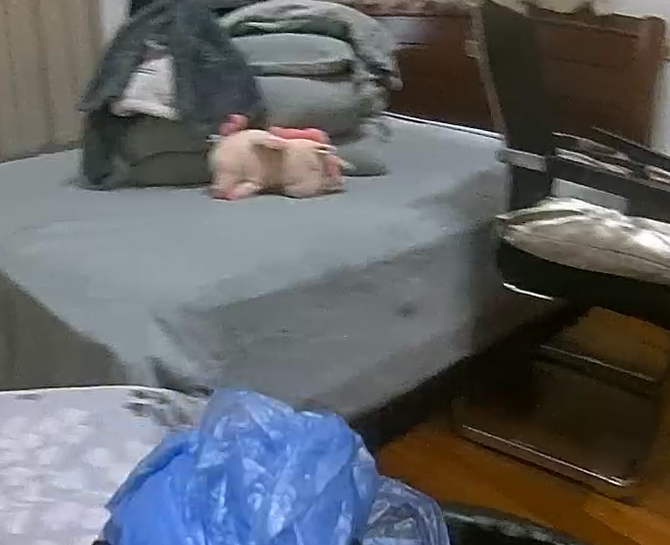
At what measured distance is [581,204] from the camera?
4.139 feet

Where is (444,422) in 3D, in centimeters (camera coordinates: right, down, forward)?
(25.5, 32.9, 132.4)

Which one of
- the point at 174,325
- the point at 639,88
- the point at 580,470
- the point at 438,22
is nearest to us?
the point at 174,325

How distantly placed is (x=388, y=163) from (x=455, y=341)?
2.030ft

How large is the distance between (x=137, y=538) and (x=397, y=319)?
1027mm

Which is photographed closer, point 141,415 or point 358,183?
point 141,415

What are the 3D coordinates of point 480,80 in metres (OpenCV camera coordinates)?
(0.634, -0.833, 2.429)

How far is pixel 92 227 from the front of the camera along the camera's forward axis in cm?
114.8

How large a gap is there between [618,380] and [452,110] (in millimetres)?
1470

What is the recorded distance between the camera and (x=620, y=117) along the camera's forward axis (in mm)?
2036

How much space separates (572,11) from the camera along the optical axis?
81.76 inches

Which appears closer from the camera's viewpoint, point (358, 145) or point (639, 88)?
point (358, 145)

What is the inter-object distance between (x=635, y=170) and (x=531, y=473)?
72.5 cm

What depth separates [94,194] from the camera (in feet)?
4.967

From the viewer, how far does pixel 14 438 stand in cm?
43.0

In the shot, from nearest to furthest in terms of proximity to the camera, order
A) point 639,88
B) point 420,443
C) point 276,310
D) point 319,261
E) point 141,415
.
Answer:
point 141,415, point 276,310, point 319,261, point 420,443, point 639,88

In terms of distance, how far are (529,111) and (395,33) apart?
1.667 m

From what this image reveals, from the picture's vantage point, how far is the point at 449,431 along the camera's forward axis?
1.289m

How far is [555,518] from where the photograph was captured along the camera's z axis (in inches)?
40.80

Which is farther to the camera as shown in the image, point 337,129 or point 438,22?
point 438,22

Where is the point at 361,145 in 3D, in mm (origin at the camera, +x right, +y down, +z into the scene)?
(75, -335, 1554)

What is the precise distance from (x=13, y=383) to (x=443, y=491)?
36.40 inches

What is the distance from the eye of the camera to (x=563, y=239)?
1.068m
